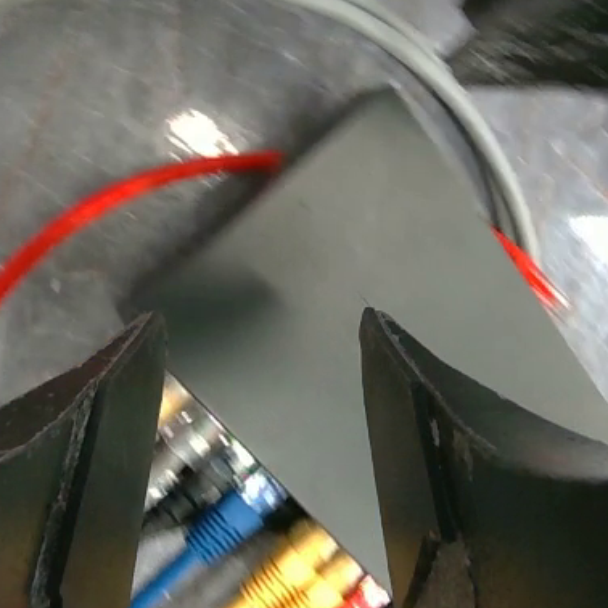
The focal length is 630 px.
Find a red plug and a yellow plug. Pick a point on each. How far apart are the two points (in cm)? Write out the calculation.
Red plug: pixel (367, 599), depth: about 21.2 cm
Yellow plug: pixel (308, 547), depth: about 20.1 cm
Gap across the image: about 3.1 cm
Depth gap = 21.2 - 20.1 = 1.1 cm
Straight-line distance = sqrt(gap across the image^2 + depth gap^2) = sqrt(3.1^2 + 1.1^2) = 3.3 cm
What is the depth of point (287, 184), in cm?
17.4
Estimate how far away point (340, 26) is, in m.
0.20
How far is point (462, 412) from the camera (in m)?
0.09
